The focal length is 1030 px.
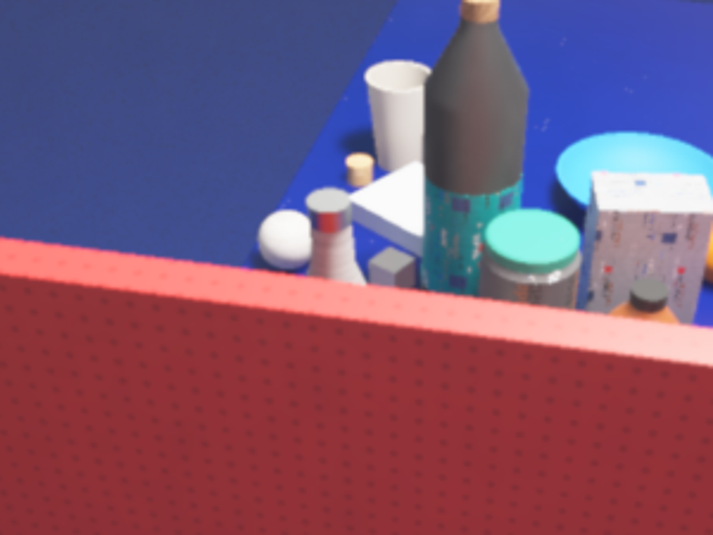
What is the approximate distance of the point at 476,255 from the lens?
2.971 ft

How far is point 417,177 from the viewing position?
114.7 cm

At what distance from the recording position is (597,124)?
4.257 feet

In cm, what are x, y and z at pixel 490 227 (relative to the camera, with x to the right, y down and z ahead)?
(11.2, -3.4, 85.9)

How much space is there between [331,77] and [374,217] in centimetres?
181.1

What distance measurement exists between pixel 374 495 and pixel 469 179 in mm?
479

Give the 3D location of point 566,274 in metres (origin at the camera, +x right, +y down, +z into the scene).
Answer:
(0.171, 0.005, 0.834)

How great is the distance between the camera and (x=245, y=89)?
9.163ft

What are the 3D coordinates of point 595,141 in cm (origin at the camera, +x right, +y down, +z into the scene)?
(27.6, -14.7, 118.5)

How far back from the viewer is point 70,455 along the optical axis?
0.450 meters

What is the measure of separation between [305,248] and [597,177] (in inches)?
11.95

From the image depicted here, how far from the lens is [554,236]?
846 mm

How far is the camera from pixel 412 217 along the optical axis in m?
1.081

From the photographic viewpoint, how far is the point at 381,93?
1.144 metres

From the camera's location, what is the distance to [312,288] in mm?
384
